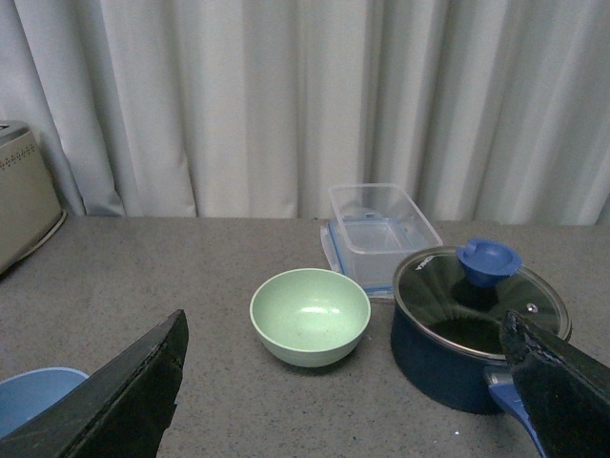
Question: Give me the direct distance from pixel x=22, y=71 to pixel x=342, y=285. Report lengths in centimetres.
Answer: About 58.2cm

Question: How much distance separates the camera from pixel x=208, y=65, in centimetres?
Answer: About 57.4cm

Question: whats closer to the camera pixel x=342, y=285 or pixel x=351, y=74
Answer: Pixel x=342, y=285

Question: For this image, determine the depth of pixel x=22, y=71. Report lengths in centimetres.
Answer: About 57.5cm

Question: How far off is pixel x=314, y=141 from whoever took this picture, in centimetres?
Answer: About 65.6cm

Question: Please estimate how far pixel x=244, y=261 lies from pixel x=314, y=141. Report lengths in centimetres.
Answer: About 23.9cm

Question: What's the depth of pixel x=367, y=119 in this frame, in centimetres?
Answer: About 64.2cm

